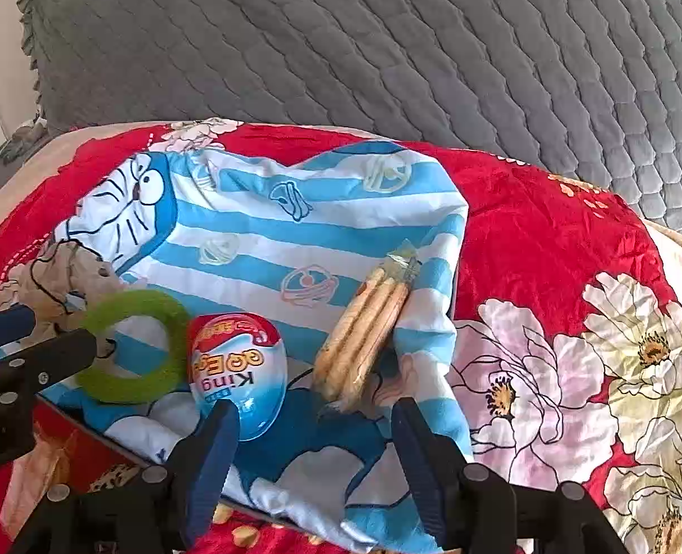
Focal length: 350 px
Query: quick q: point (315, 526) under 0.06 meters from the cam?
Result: no
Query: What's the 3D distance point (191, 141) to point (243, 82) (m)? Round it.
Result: 0.14
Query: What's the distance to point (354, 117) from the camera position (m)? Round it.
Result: 0.44
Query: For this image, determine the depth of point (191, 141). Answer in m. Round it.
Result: 0.38
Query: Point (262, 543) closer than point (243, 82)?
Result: yes
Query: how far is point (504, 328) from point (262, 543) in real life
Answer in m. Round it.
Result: 0.19
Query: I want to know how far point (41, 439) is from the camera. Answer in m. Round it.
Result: 0.14
